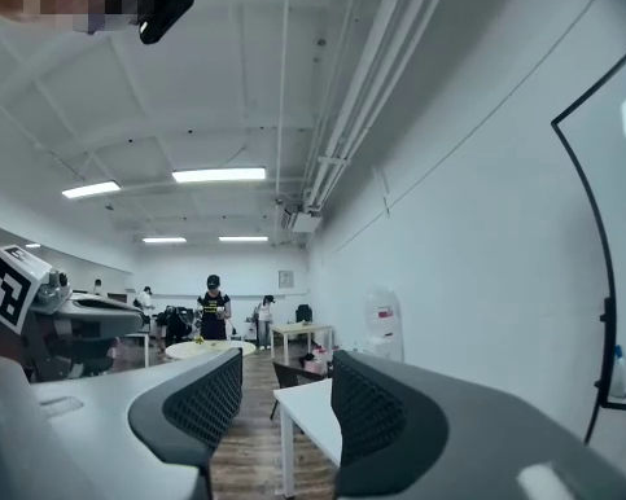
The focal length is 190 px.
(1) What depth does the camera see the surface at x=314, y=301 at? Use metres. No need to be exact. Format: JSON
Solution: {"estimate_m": 5.08}
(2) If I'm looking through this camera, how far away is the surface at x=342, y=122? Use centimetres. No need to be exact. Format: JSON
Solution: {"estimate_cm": 155}
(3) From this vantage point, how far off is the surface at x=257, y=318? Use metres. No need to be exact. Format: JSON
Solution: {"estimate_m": 4.60}
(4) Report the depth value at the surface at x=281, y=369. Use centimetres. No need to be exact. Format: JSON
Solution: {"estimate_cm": 166}
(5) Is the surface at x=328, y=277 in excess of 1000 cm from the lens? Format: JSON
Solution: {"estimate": false}
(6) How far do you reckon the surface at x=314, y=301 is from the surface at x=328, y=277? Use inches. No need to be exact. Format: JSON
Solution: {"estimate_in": 54}
